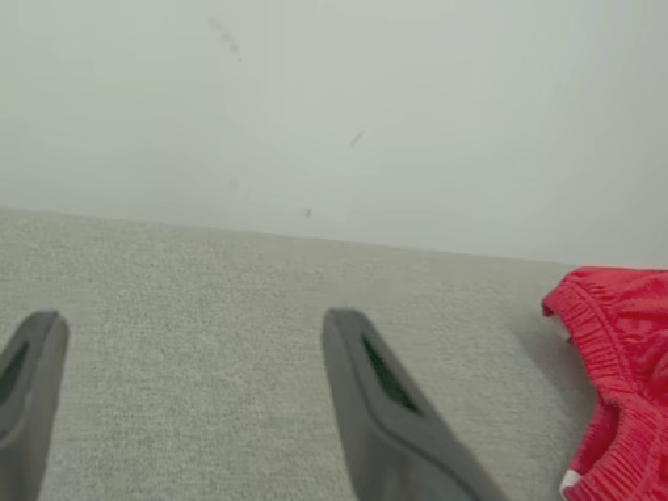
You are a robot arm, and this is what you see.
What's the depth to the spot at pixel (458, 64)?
68.8 centimetres

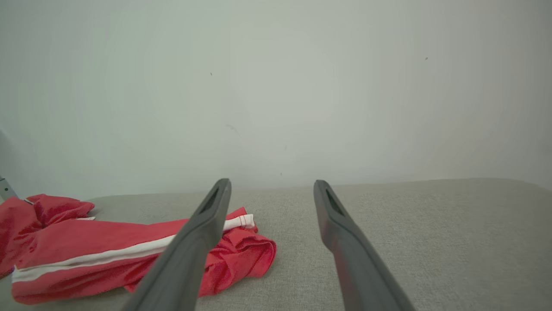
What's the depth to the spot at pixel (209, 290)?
21.1 centimetres

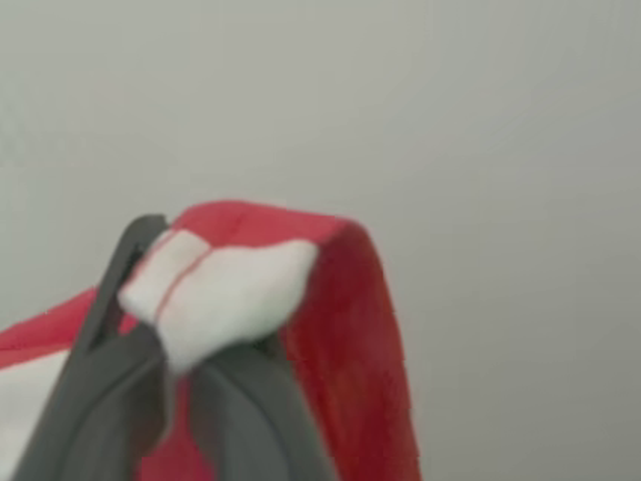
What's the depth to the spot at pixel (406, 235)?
40.3 centimetres

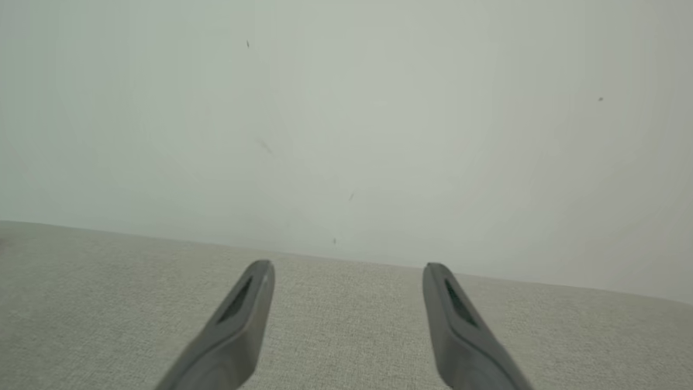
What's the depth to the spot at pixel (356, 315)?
32.7 centimetres

